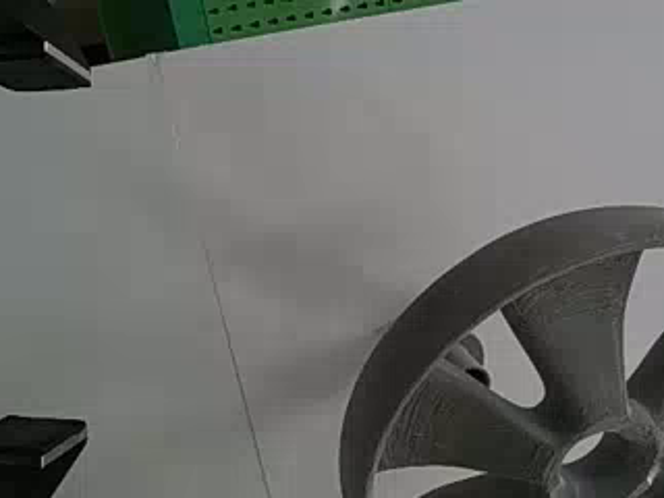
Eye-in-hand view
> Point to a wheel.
582,343
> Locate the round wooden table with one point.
I don't see any round wooden table in this image.
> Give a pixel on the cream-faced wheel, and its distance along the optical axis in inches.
I don't see any cream-faced wheel in this image.
